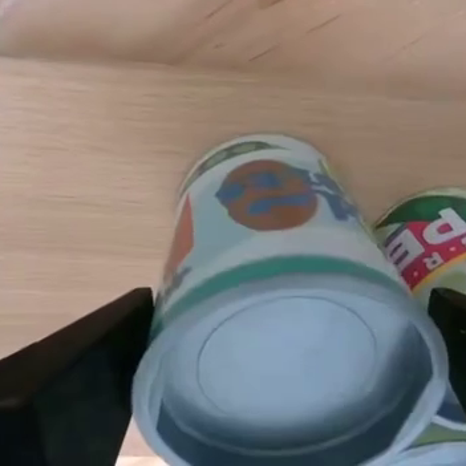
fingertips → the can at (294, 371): 2 centimetres
